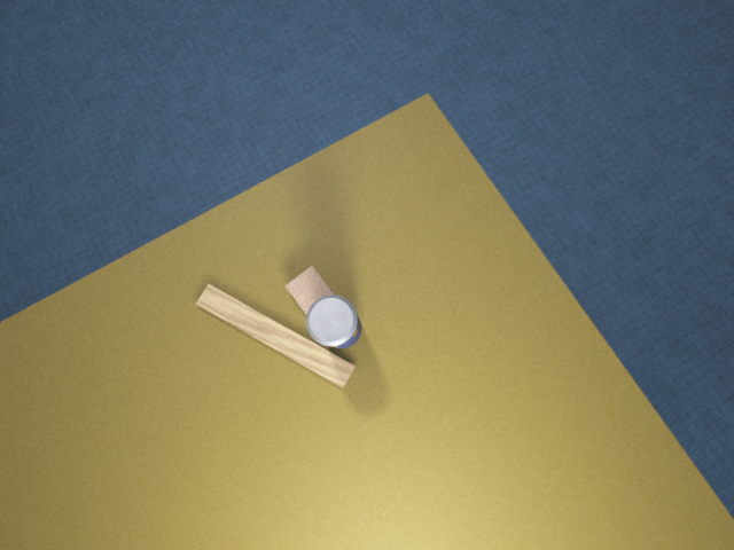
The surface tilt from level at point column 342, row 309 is 1°.
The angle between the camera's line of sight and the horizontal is 78°.
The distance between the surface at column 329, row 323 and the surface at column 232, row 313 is 7.7 inches.
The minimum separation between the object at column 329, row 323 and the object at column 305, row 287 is 0.2 inches.
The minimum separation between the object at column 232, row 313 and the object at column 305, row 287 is 0.9 inches.
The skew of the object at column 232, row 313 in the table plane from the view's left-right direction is 28°.
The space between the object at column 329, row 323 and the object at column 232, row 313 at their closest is 0.3 inches.
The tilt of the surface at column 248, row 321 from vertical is 90°.
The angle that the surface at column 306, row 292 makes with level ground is 0°.
